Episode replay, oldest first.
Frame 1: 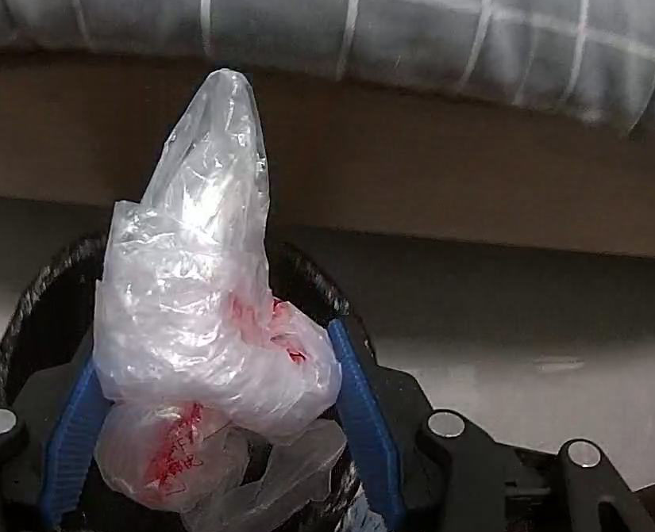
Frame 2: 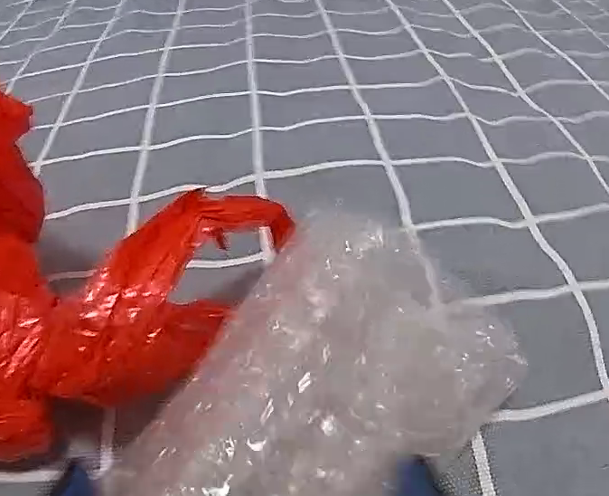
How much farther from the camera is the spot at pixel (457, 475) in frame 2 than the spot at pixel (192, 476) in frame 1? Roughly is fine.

33 mm.

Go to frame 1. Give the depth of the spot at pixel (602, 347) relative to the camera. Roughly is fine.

664 mm.

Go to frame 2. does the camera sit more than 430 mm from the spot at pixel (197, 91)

No.

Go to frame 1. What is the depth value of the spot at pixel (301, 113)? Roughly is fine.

235 mm.

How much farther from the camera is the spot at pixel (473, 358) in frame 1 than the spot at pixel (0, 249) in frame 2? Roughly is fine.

495 mm.

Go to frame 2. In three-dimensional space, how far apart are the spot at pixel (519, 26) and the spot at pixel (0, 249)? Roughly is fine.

354 mm.

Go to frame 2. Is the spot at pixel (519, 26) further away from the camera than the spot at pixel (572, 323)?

Yes.

